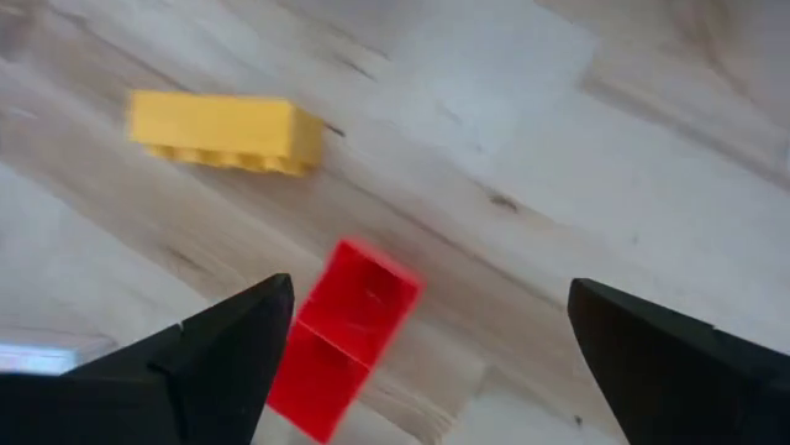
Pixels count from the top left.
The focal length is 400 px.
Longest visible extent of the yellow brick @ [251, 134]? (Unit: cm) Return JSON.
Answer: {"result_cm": 7.2}
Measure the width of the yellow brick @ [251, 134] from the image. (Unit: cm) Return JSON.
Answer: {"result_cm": 2.6}
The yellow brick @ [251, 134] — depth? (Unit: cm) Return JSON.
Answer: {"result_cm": 14.3}
